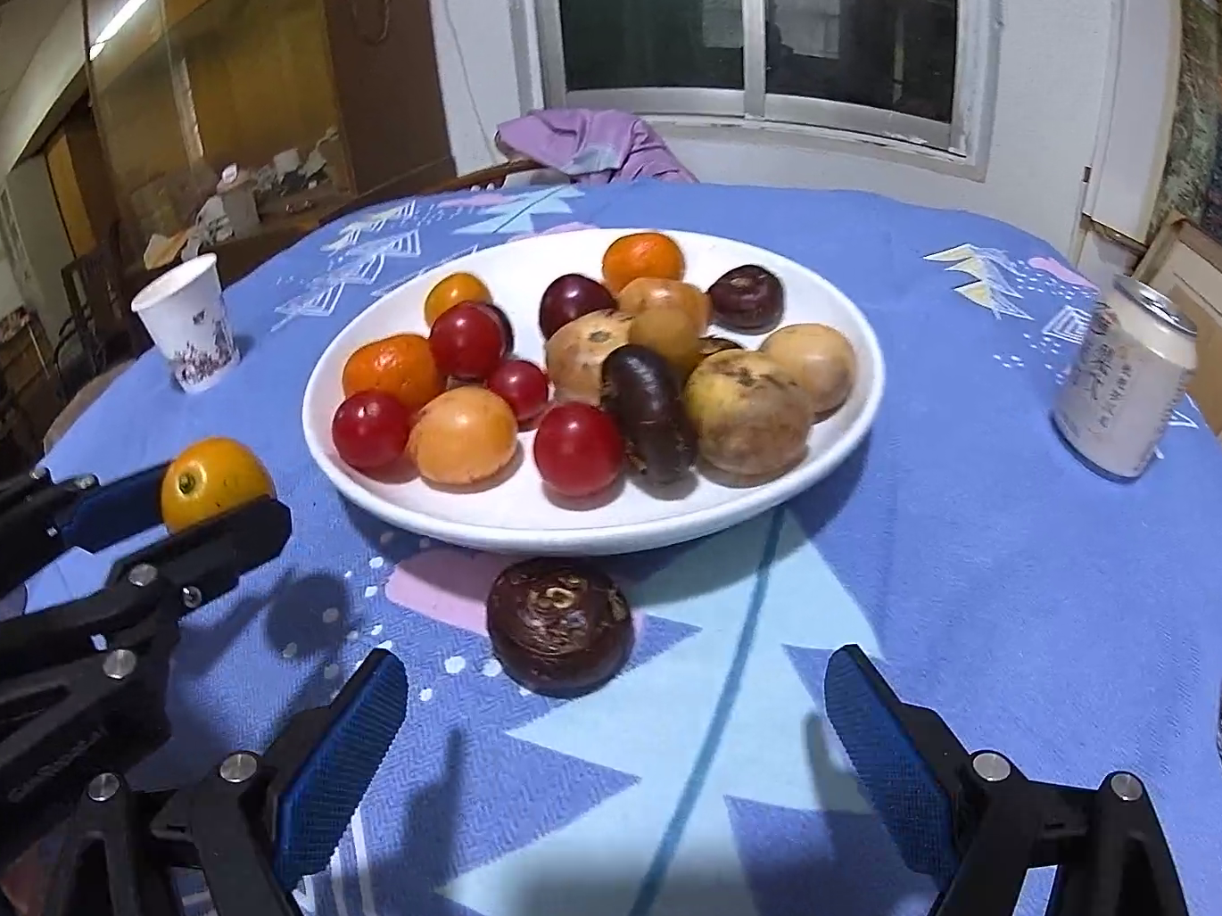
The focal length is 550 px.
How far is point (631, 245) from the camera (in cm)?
27.1
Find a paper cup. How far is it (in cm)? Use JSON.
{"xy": [180, 309], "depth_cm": 26.2}
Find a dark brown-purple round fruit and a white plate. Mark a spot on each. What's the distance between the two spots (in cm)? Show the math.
Dark brown-purple round fruit: at (572, 297), depth ≈ 24.2 cm
White plate: at (527, 265), depth ≈ 31.4 cm
Gap in the image plane ≈ 6.2 cm
Depth gap = 31.4 - 24.2 = 7.2 cm
Total distance = √(gap in the image plane² + depth gap²) = √(6.2² + 7.2²) = 9.5 cm
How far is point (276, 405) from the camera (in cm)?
27.7
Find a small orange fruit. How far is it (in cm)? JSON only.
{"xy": [647, 252], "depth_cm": 26.8}
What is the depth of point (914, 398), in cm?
24.2
